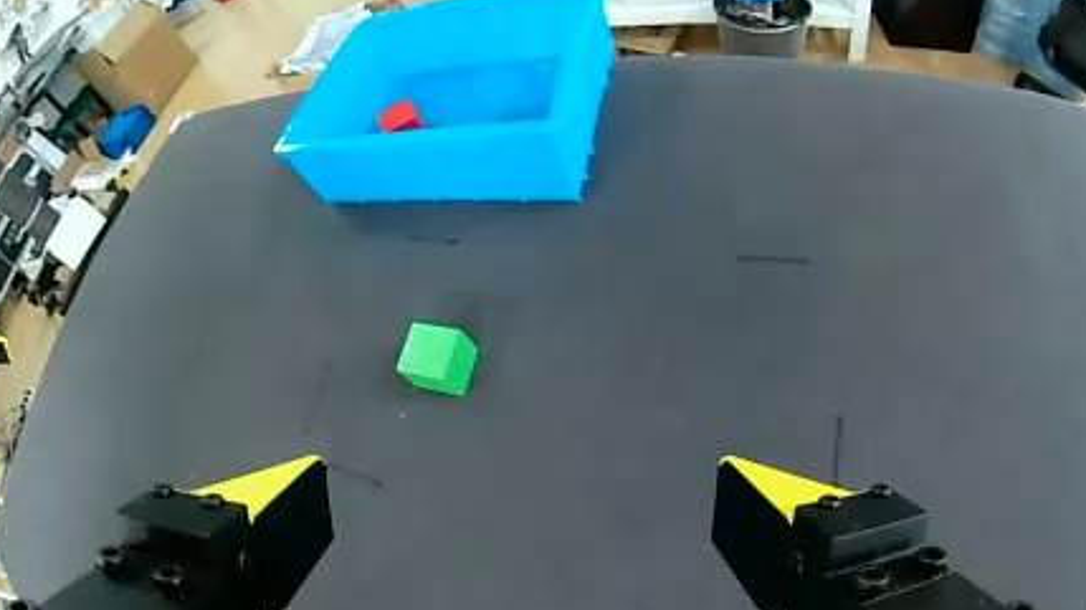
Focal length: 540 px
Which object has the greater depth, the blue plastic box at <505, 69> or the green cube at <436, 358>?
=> Probably the blue plastic box.
